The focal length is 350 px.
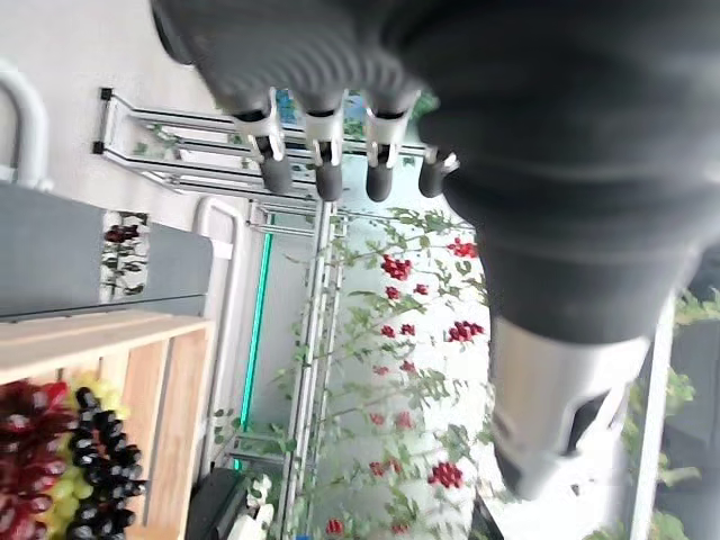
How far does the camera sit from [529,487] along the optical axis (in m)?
0.10

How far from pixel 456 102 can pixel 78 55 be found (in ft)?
3.67

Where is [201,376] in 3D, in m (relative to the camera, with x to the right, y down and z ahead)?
(-0.230, 0.121, 0.490)

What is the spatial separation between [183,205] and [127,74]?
40.2 centimetres

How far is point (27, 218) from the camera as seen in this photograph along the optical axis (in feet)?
1.11

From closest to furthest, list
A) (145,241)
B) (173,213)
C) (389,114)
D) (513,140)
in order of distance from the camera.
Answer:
1. (513,140)
2. (389,114)
3. (145,241)
4. (173,213)

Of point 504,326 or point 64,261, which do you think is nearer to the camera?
point 504,326

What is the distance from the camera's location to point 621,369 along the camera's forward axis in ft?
0.23

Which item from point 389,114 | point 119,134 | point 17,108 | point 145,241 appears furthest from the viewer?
point 119,134

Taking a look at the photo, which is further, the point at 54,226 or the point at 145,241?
the point at 145,241

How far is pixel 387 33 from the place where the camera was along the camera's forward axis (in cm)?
6.7

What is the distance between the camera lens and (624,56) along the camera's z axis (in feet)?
0.15

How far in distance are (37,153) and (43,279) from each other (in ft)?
1.61

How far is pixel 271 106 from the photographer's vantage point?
0.425ft

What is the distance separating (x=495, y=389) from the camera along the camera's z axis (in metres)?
0.09

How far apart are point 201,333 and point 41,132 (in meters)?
0.57

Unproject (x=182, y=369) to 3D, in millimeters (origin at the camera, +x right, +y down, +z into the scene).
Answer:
(-255, 110, 487)

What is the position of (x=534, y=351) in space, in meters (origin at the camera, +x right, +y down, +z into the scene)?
(0.035, 0.013, 0.074)

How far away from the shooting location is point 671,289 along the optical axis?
6.5cm

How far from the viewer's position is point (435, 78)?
2.50 inches

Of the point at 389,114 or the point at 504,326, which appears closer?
the point at 504,326

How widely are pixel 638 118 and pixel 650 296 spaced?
0.03 metres

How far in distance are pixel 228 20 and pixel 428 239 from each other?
89.6cm
